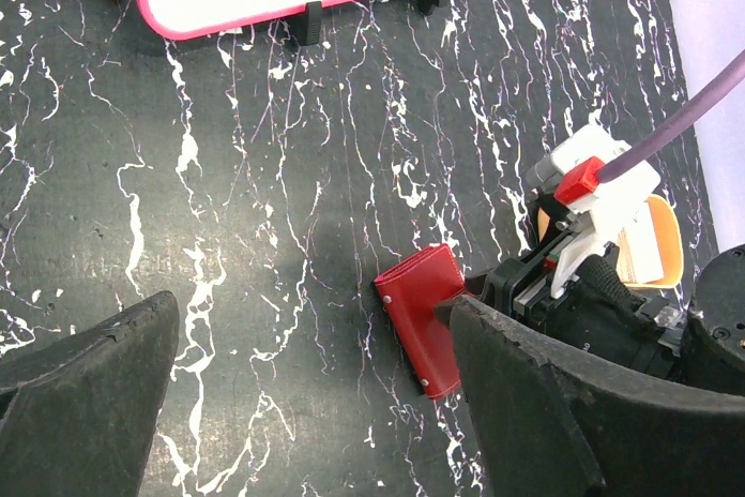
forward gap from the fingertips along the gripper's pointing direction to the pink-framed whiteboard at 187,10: 0.22 m.
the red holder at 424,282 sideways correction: 0.08 m right.
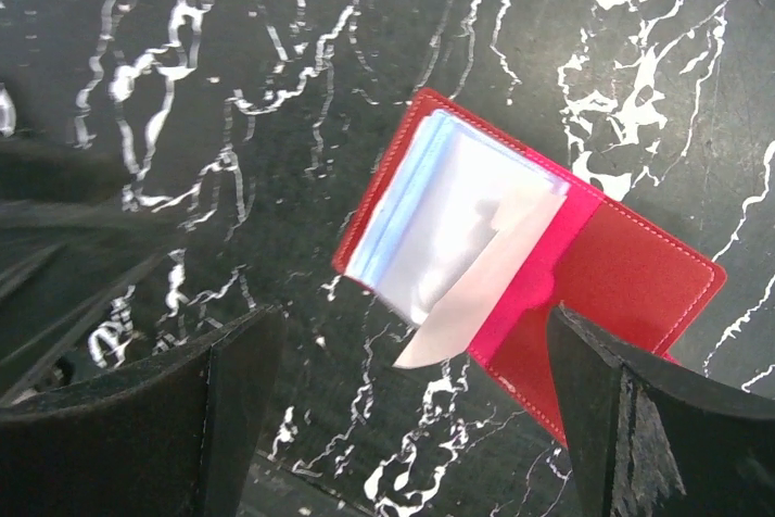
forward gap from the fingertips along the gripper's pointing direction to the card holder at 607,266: 0.05 m.
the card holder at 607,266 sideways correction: 0.08 m right.
